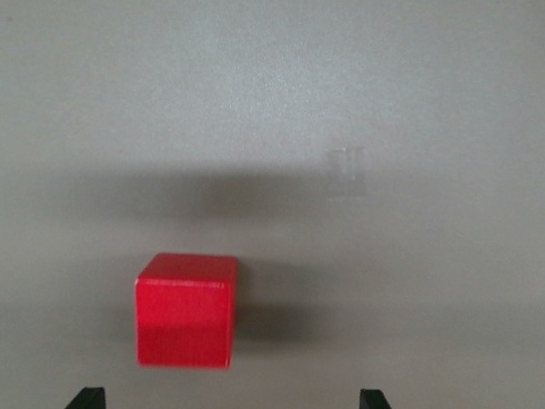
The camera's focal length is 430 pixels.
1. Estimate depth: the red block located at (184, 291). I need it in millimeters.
Somewhere near 218 millimeters.
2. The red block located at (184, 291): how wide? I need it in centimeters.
It's about 5 centimeters across.
